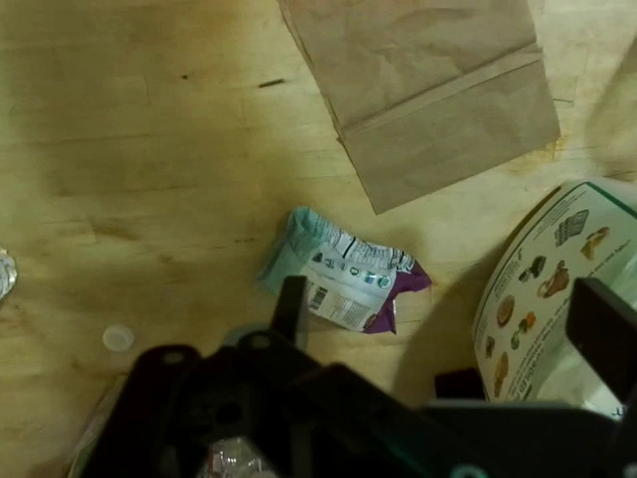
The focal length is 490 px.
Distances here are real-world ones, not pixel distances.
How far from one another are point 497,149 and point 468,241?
89 millimetres

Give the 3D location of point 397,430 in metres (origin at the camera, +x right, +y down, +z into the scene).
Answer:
(0.013, 0.031, 0.079)

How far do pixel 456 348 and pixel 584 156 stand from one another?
22.3 centimetres

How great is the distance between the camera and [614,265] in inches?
11.65

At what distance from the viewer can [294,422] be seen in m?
0.096

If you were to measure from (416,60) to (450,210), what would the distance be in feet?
0.437

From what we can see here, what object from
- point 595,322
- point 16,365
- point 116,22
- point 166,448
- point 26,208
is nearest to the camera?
point 166,448

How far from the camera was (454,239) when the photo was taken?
444 millimetres

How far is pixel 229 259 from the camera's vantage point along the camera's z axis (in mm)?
454

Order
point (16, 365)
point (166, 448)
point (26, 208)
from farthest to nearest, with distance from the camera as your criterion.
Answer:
point (16, 365)
point (26, 208)
point (166, 448)

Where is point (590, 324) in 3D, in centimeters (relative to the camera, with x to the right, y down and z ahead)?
(8.1, 2.6, 14.1)

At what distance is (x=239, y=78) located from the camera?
381mm

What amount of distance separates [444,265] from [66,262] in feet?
1.146

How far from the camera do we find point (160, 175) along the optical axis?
0.417 m

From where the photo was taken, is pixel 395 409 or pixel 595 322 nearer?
pixel 395 409

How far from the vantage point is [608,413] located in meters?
0.256

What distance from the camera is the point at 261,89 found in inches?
15.12

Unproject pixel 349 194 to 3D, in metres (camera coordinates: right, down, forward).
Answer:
(0.027, -0.039, 0.424)

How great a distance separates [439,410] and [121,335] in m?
0.460

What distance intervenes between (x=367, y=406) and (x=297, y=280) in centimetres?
7.0

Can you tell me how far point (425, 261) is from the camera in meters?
0.454

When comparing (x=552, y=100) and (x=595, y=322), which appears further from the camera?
(x=552, y=100)

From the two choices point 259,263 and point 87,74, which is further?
point 259,263
